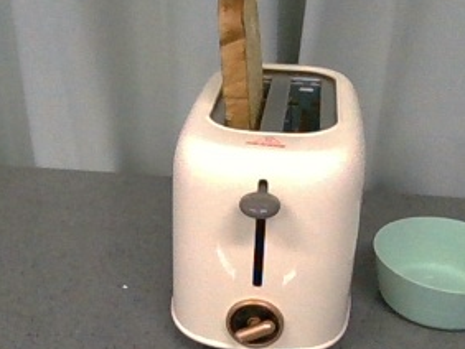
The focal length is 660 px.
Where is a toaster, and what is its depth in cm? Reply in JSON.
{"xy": [266, 200], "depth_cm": 39.2}
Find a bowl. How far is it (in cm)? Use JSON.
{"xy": [449, 274], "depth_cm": 58.6}
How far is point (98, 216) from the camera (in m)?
0.685
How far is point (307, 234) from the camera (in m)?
0.415
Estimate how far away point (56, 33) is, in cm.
68.3
